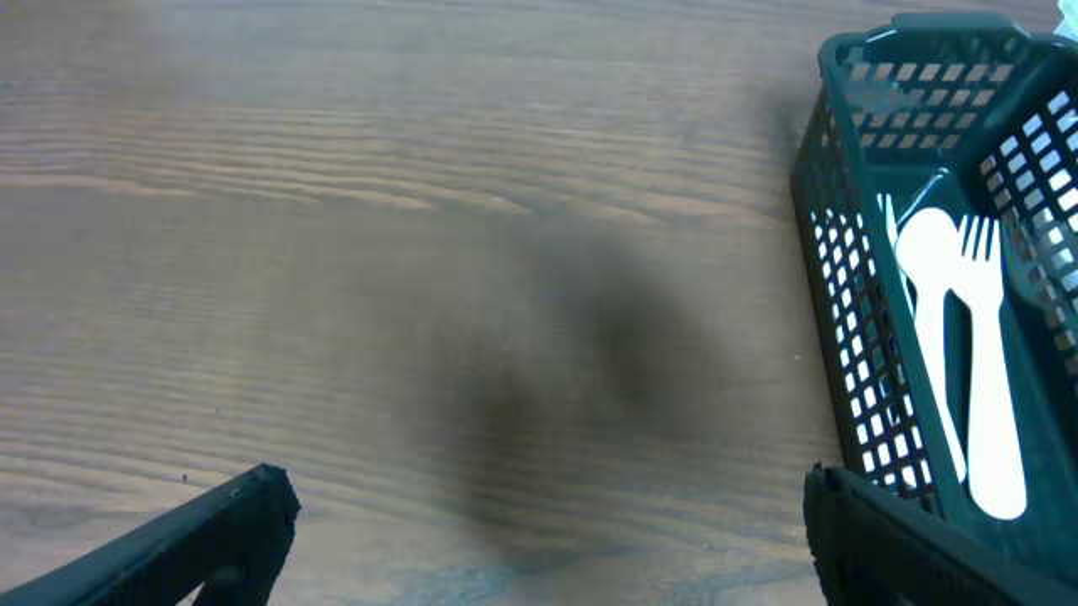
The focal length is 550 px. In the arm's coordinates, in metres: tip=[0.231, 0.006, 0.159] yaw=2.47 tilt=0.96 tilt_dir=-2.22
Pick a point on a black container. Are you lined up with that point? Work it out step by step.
Black container: pixel (940, 132)
Going straight down, the gripper lands at: (550, 560)
Offset right in the image ≈ 0.226 m
Offset up in the image ≈ 0.225 m
Image right, in the arm's axes = (cos(yaw), sin(yaw)) = (cos(2.47), sin(2.47)) = (-0.783, 0.622)
Image up, in the arm's axes = (-sin(yaw), cos(yaw)) = (-0.622, -0.783)
Move = offset right · image right + offset up · image up = 0.226 · (-0.783, 0.622) + 0.225 · (-0.622, -0.783) = (-0.317, -0.036) m
Goal = tip + move = (0.231, 0.006) + (-0.317, -0.036) = (-0.086, -0.030) m
Length of the move = √((-0.317)² + (-0.036)²) = 0.319 m
Lined up (within 0.02 m)? 0.319 ≥ 0.02, so no
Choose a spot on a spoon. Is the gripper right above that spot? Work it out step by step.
Spoon: pixel (930, 246)
Going straight down, the gripper lands at: (550, 560)
Offset right in the image ≈ 0.215 m
Offset up in the image ≈ 0.162 m
Image right, in the arm's axes = (cos(yaw), sin(yaw)) = (cos(2.47), sin(2.47)) = (-0.783, 0.622)
Image up, in the arm's axes = (-sin(yaw), cos(yaw)) = (-0.622, -0.783)
Move = offset right · image right + offset up · image up = 0.215 · (-0.783, 0.622) + 0.162 · (-0.622, -0.783) = (-0.269, 0.007) m
Goal = tip + move = (0.231, 0.006) + (-0.269, 0.007) = (-0.038, 0.013) m
Length of the move = √((-0.269)² + 0.007²) = 0.269 m
Lined up (within 0.02 m)? 0.269 ≥ 0.02, so no
